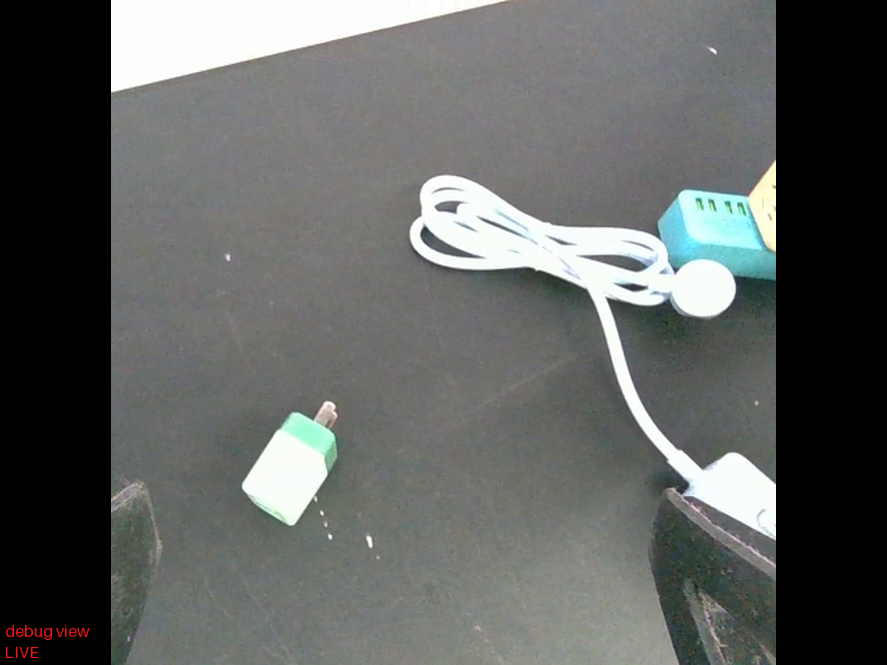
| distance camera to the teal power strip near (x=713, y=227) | 372 millimetres. |
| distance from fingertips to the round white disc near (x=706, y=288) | 324 millimetres. |
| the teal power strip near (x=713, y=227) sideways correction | 210 millimetres to the right. |
